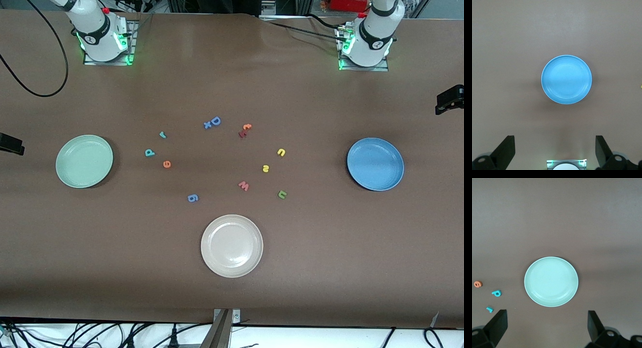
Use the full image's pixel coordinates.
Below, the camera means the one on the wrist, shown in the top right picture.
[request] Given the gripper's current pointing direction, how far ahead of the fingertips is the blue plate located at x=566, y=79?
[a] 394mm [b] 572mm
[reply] a
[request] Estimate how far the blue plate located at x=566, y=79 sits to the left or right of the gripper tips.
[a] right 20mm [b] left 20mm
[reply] a
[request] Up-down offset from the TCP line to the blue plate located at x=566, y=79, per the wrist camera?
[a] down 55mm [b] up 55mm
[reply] b
